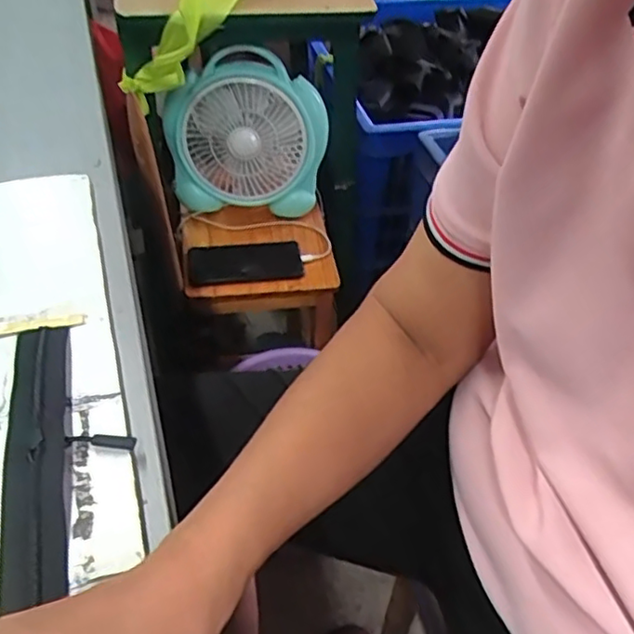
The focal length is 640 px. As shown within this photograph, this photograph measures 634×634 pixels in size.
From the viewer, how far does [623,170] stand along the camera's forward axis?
9.26 inches

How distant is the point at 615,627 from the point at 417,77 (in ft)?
4.143

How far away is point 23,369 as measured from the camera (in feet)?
1.321

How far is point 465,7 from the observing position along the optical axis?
1.569 m

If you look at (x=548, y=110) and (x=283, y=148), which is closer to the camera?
(x=548, y=110)

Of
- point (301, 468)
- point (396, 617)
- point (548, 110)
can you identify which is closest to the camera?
point (548, 110)

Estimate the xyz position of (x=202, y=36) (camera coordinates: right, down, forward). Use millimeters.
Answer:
(-147, -359, 822)

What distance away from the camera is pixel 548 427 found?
11.83 inches

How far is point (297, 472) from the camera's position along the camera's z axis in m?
0.321

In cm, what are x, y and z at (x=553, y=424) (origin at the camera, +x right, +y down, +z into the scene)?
(11.1, 5.1, 29.8)

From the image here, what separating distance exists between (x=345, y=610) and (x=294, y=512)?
0.832 m

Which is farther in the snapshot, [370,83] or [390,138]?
[370,83]

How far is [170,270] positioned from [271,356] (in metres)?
0.269

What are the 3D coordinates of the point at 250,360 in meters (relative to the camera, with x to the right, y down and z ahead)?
(-0.103, 0.067, 0.994)

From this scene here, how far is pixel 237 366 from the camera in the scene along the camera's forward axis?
3.297 ft

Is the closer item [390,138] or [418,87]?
[390,138]

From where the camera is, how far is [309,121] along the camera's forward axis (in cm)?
95.6

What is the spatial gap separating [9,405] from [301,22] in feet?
2.136

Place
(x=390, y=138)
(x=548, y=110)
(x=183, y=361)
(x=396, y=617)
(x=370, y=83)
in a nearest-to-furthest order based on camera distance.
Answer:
(x=548, y=110) → (x=396, y=617) → (x=183, y=361) → (x=390, y=138) → (x=370, y=83)

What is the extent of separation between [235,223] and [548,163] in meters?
0.786

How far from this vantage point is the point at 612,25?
0.740ft

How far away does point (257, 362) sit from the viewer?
99.6 cm

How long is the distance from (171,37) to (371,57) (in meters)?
0.623
